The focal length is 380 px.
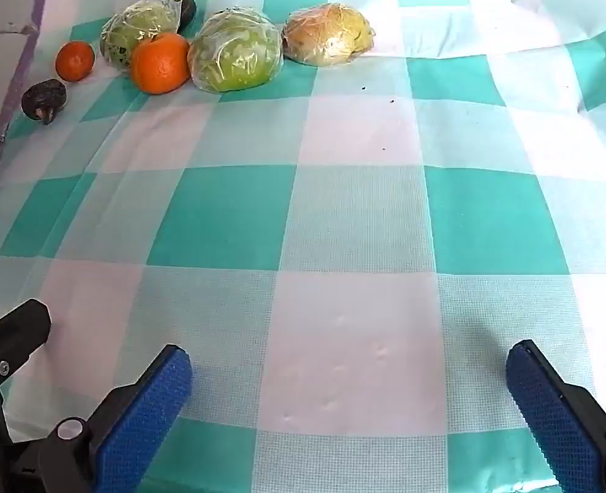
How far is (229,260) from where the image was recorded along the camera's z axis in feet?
0.47

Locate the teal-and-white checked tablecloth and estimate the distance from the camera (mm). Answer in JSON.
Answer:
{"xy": [365, 217], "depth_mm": 149}

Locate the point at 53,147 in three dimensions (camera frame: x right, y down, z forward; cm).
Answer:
(-17.9, -6.8, 21.8)

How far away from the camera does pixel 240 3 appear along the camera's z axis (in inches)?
11.20

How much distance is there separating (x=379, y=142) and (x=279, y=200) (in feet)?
0.19

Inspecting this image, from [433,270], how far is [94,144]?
210mm

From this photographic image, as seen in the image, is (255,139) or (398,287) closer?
(398,287)

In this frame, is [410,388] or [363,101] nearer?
[410,388]

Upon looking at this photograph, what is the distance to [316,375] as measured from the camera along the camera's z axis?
4.51 inches

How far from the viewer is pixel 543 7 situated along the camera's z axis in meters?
0.19

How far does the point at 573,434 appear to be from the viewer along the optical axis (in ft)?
0.19

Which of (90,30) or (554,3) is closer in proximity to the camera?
(554,3)

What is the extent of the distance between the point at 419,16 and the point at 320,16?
8.2 cm

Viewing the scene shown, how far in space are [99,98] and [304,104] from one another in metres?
0.17

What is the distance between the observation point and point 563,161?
0.16m

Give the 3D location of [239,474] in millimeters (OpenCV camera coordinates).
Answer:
(-21, 68, 98)

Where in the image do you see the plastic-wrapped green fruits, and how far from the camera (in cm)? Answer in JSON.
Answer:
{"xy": [236, 50], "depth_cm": 19.1}

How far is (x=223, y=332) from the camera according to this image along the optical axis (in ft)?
0.42

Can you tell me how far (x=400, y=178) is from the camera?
160 millimetres
